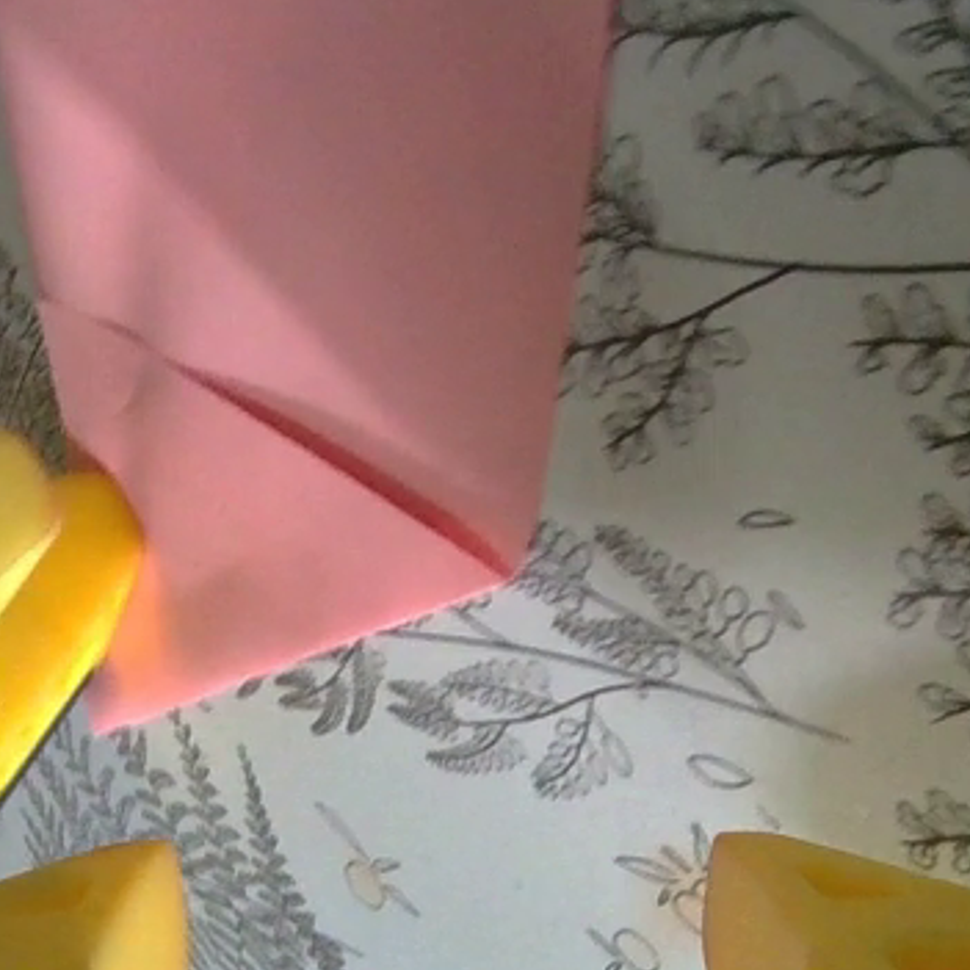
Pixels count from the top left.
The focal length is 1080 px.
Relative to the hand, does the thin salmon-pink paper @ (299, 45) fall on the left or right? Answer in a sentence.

To reach the thin salmon-pink paper @ (299, 45), the hand has to go left.

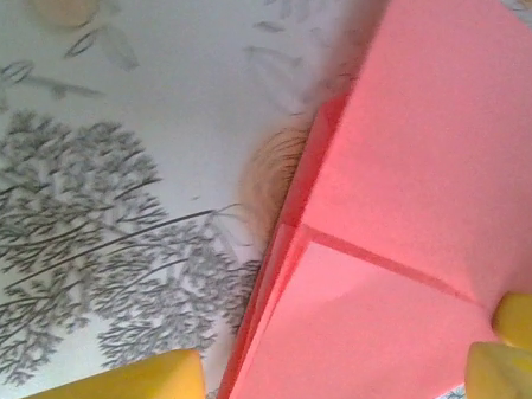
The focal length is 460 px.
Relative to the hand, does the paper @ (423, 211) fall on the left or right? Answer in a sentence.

To reach the paper @ (423, 211), the hand has to go right.

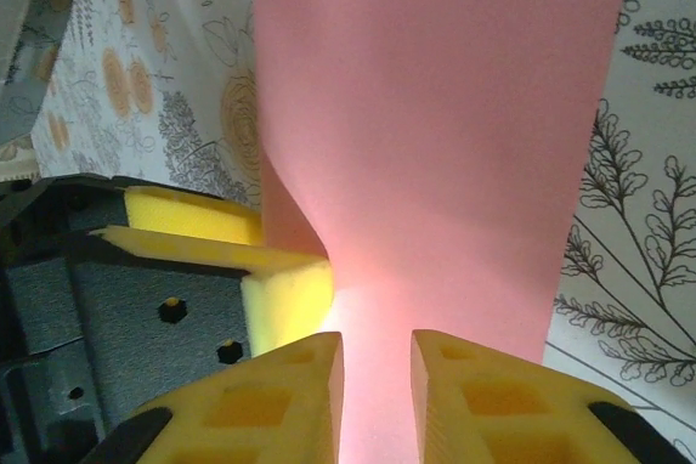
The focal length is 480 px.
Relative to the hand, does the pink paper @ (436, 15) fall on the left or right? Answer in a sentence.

To reach the pink paper @ (436, 15), the hand has to go right.

